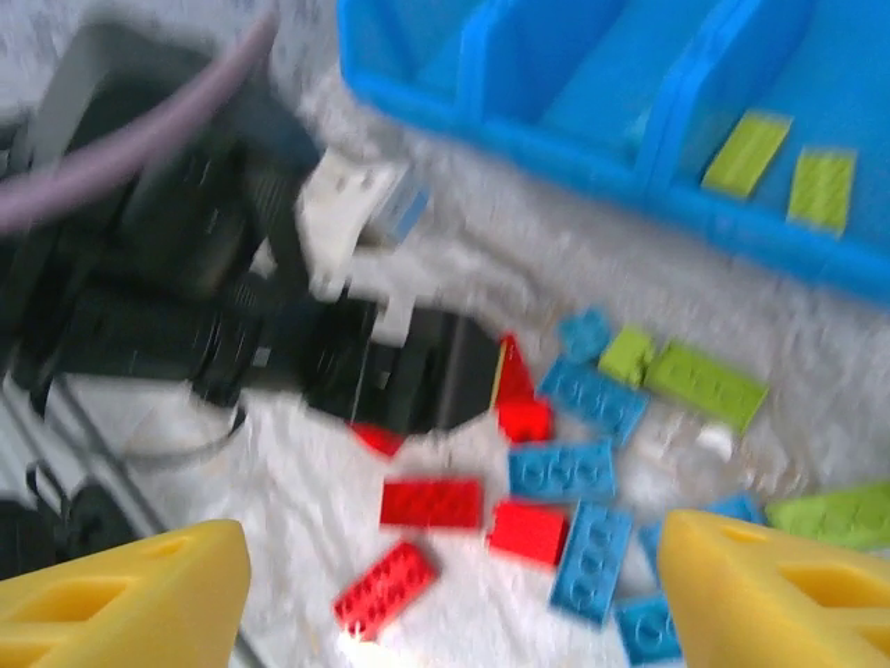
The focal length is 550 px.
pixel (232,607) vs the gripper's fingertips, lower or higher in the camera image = lower
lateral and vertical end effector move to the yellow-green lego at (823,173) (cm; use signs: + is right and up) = +24.6, +1.8
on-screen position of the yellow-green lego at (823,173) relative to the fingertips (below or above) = above
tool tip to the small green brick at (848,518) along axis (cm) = 14.4
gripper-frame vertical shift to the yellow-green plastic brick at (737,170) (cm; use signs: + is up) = +1.6
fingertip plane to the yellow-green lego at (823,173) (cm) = 29.2
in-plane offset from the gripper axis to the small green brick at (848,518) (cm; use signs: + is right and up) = +21.1, -13.6
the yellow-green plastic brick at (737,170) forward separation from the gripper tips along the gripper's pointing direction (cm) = 31.3
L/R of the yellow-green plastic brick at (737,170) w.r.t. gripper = right
